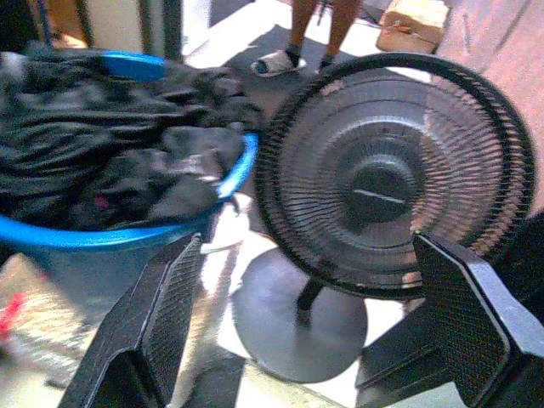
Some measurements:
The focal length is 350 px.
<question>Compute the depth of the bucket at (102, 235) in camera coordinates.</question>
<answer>about 0.236 m</answer>
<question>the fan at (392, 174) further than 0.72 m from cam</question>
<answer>no</answer>
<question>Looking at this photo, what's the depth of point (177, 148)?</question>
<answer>about 0.296 m</answer>
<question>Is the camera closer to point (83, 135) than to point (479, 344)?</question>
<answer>no</answer>
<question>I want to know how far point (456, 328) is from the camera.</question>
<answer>about 0.085 m</answer>
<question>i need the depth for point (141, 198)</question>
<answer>about 0.269 m</answer>
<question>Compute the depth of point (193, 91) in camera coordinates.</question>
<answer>about 0.378 m</answer>
